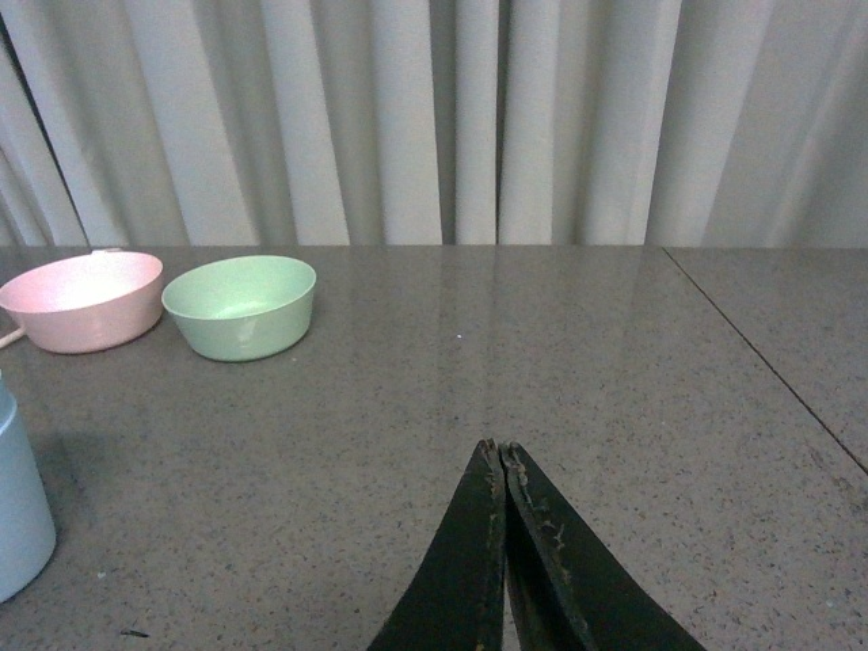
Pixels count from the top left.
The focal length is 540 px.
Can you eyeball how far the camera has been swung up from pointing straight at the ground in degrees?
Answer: 61°
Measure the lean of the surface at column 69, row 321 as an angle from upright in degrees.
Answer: 13°
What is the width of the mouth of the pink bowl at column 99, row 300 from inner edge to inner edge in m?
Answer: 0.112 m
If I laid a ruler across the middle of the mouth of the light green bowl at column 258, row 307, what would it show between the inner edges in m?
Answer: 0.115 m
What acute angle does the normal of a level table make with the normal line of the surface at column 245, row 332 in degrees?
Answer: 76°
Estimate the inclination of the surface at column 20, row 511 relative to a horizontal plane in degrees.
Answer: 85°
